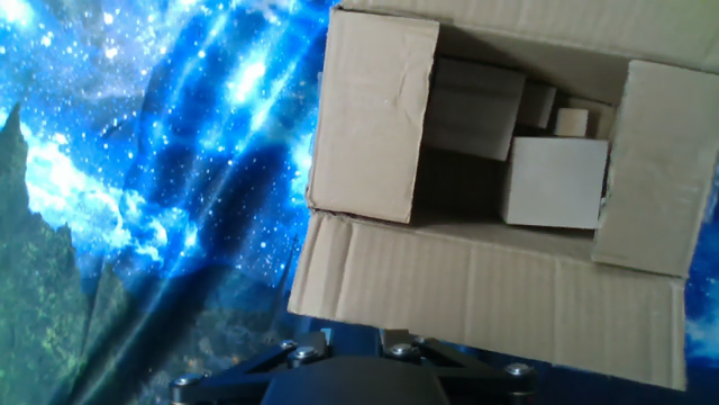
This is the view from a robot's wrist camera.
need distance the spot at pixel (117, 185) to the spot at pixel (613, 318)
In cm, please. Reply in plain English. It comes to 38.0 cm.
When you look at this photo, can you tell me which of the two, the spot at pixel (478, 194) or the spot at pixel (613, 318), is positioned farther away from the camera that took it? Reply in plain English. The spot at pixel (478, 194).
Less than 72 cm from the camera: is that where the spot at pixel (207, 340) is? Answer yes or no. yes
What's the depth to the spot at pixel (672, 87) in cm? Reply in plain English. It's about 25.5 cm away.
